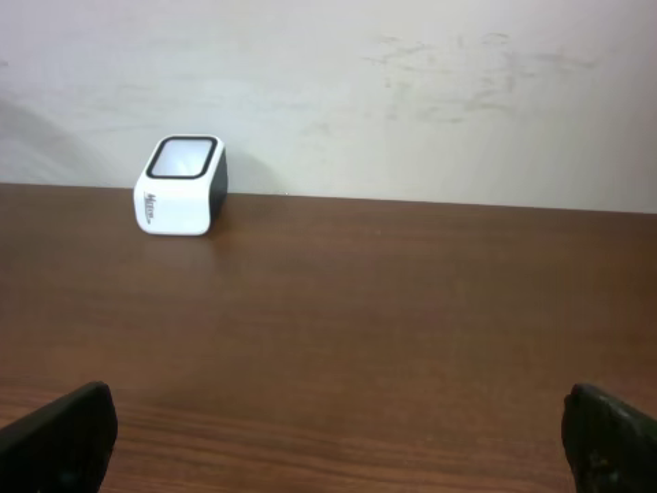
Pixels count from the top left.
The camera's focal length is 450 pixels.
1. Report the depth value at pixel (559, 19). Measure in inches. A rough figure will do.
Estimated at 20in.
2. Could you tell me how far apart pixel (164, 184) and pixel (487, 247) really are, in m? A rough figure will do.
Close to 0.38m.
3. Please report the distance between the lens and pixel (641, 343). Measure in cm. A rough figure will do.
Maybe 36cm.
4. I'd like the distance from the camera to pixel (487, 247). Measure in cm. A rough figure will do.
Its depth is about 51cm.
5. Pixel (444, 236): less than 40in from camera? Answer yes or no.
yes
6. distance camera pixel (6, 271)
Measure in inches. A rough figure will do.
About 18in from the camera.
